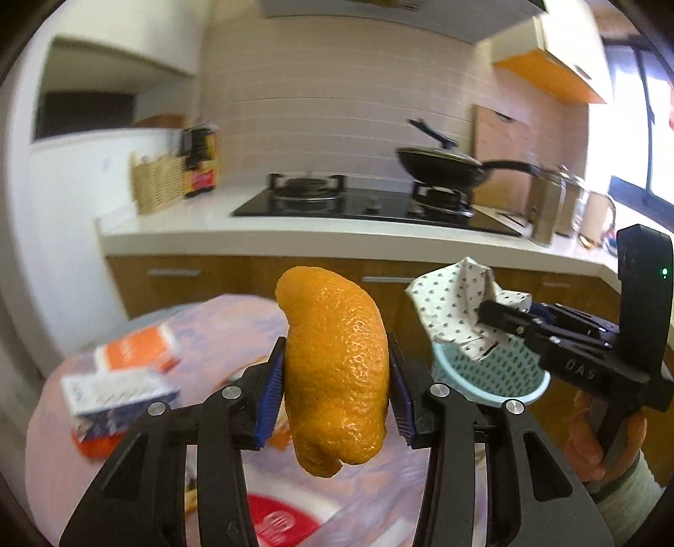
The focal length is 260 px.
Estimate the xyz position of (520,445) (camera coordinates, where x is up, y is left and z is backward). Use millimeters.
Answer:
(-45, -50, -46)

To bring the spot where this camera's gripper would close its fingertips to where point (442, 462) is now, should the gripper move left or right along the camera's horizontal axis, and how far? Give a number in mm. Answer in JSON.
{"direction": "right", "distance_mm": 26}

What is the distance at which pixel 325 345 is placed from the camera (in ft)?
0.313

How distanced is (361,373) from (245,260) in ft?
1.468

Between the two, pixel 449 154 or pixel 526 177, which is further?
pixel 526 177

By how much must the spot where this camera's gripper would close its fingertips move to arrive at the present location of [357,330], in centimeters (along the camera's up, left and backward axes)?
(1.4, -0.8, 3.1)

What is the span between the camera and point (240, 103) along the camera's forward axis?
2.626 ft

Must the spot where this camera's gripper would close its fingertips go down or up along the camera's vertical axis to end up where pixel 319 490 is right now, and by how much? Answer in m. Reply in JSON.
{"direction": "down", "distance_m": 0.161}

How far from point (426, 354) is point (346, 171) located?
2.398 feet

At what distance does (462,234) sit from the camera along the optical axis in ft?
1.664

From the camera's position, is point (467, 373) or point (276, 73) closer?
point (467, 373)

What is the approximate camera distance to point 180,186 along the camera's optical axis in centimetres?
67.2

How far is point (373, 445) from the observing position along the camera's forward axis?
0.257 feet

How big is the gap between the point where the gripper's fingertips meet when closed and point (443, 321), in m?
0.091

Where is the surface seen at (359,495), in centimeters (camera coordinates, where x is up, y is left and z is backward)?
(-20.0, -2.1, -17.5)

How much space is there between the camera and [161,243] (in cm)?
44.9

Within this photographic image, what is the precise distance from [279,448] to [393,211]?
0.545 m

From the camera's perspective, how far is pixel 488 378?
55.4 cm

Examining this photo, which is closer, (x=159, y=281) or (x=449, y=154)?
(x=159, y=281)

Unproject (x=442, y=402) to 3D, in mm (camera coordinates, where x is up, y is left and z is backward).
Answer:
(-38, -33, -68)

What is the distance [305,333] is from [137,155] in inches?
30.94

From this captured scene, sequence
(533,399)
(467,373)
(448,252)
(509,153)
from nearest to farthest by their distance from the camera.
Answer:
(533,399) → (448,252) → (467,373) → (509,153)

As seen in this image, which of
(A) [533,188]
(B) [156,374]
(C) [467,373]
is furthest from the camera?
(A) [533,188]

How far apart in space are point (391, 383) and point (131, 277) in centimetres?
66.1

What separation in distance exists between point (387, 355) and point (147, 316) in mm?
445

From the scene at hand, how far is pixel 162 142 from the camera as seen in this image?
0.628 m

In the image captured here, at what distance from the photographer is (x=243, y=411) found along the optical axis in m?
0.069
